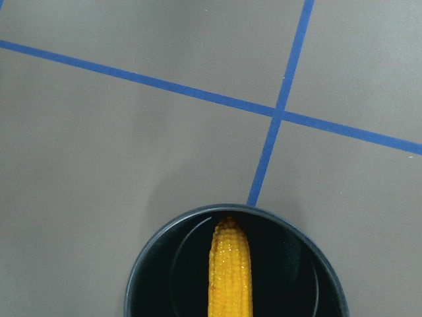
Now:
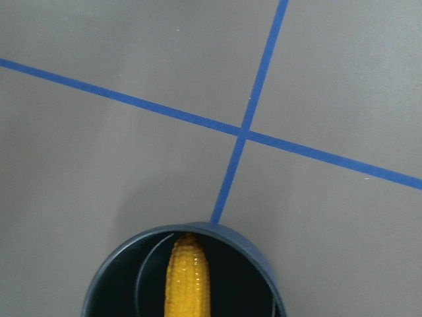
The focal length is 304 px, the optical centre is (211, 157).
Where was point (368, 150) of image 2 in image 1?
[410, 127]
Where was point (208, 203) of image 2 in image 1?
[244, 187]
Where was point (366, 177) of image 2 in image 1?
[410, 155]
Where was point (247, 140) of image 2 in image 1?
[282, 121]
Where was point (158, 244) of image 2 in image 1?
[194, 229]
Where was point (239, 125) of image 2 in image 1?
[274, 106]
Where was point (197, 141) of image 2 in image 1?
[230, 124]
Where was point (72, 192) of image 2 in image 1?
[100, 180]
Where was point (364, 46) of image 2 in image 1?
[403, 21]
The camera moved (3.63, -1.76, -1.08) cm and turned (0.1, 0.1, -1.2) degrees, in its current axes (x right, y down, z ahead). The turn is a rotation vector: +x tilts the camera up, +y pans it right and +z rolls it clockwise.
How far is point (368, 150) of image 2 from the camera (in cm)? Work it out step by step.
Match in image 1: (410, 127)
Lens distortion: small
With the camera's turn undone = (410, 127) rotated by (-0.1, -0.1, 1.2) degrees = (410, 132)
Disparity in x = 410 - 368 = 42 px
Pixels from centre = 410 - 211 = 199 px
Depth = (focal length · move right - pixels from centre · move ahead) / disparity = (304 · 3.63 - 199 · (-1.08)) / 42 = (1103.52 - (-214.92)) / 42 = 1318.44 / 42 = 31.4 cm
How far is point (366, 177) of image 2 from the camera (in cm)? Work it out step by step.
Match in image 1: (410, 155)
Lens distortion: small
With the camera's turn undone = (410, 155) rotated by (-0.1, -0.1, 1.2) degrees = (409, 160)
Disparity in x = 409 - 366 = 43 px
Pixels from centre = 409 - 211 = 198 px
Depth = (focal length · move right - pixels from centre · move ahead) / disparity = (304 · 3.63 - 198 · (-1.08)) / 43 = (1103.52 - (-213.84)) / 43 = 1317.36 / 43 = 30.6 cm
